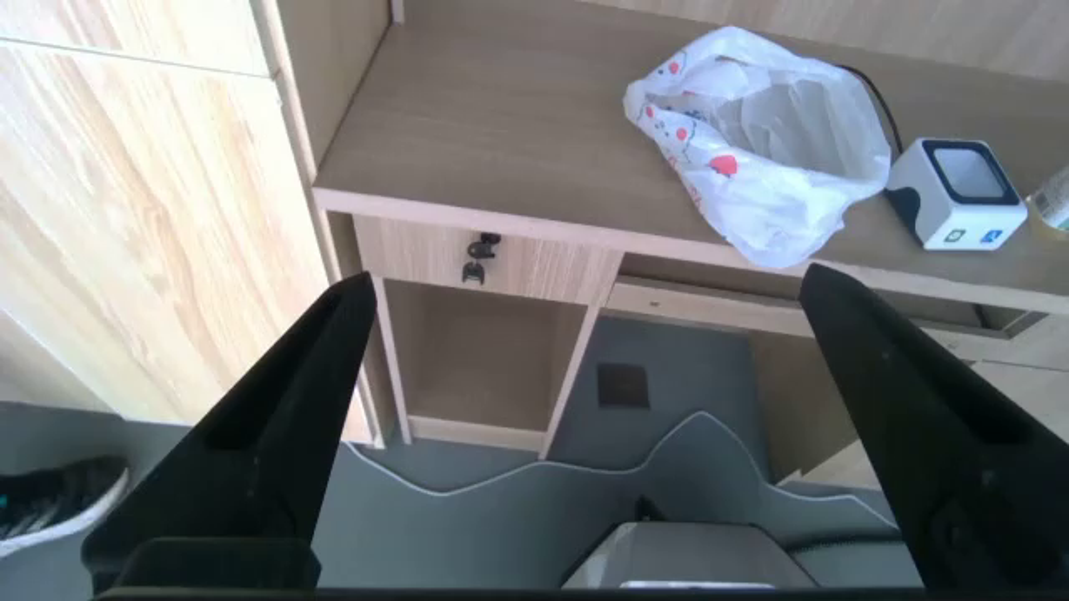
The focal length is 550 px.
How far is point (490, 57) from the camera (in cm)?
68.6
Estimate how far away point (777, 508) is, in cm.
110.2
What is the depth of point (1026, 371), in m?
0.71
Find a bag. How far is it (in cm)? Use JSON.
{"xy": [759, 119], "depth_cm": 67.1}
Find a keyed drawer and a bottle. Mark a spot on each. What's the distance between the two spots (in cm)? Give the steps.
Keyed drawer: pixel (543, 269), depth ≈ 61.1 cm
Bottle: pixel (1048, 201), depth ≈ 63.0 cm
Gap in the image plane ≈ 60.1 cm
Depth gap = 63.0 − 61.1 = 1.9 cm
Total distance = √(gap in the image plane² + depth gap²) = √(60.1² + 1.9²) = 60.1 cm
